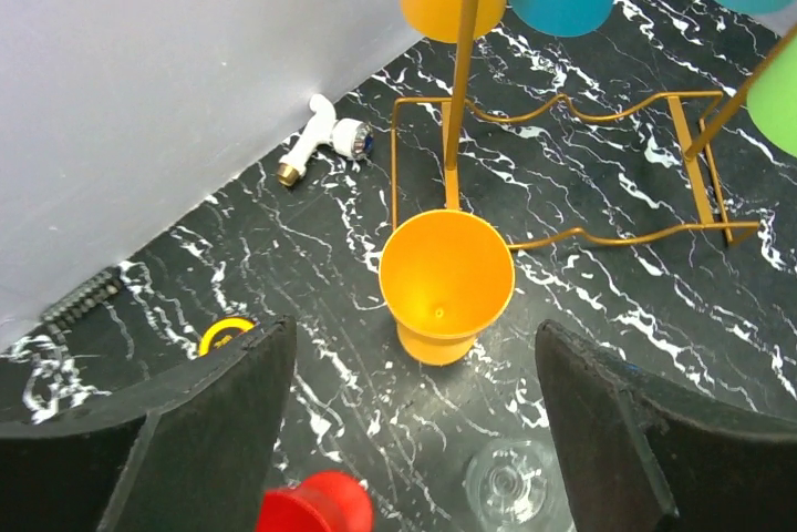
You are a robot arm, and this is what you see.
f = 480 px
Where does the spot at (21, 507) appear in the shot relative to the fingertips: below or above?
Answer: In the shot, the spot at (21, 507) is below the fingertips.
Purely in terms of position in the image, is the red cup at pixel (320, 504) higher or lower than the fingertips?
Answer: In the image, the red cup at pixel (320, 504) appears lower than the fingertips.
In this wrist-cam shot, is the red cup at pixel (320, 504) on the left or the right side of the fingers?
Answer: My answer: left.
